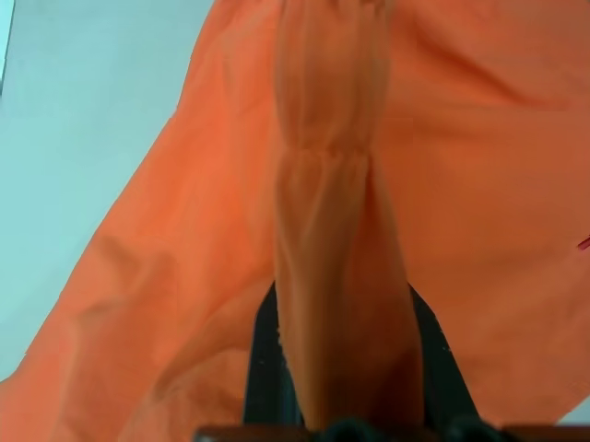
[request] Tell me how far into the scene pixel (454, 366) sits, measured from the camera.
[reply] 2.7 in
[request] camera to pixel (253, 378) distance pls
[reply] 2.4 in
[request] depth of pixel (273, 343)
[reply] 2.7 in
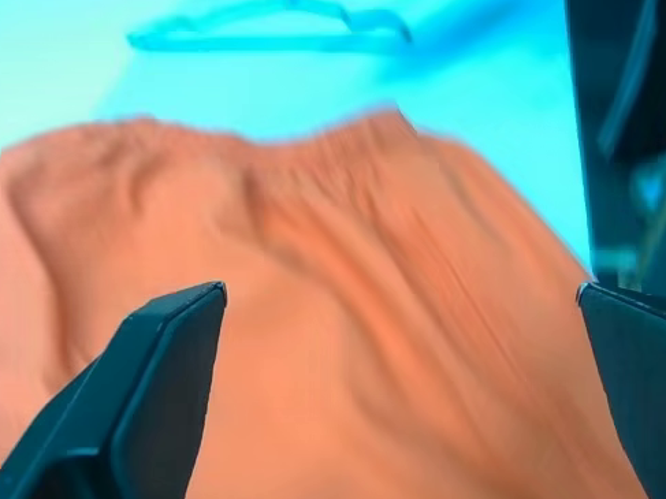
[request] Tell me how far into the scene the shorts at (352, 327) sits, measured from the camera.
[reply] 10.5 in
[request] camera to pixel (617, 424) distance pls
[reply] 3.6 in
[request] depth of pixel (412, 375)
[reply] 9.8 in
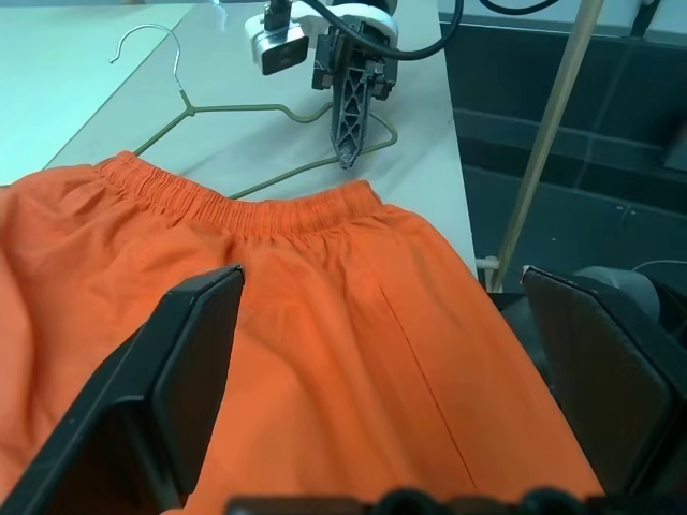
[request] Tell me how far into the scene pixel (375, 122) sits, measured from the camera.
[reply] 16.6 in
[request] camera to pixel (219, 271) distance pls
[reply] 3.8 in
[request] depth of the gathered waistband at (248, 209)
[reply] 12.7 in
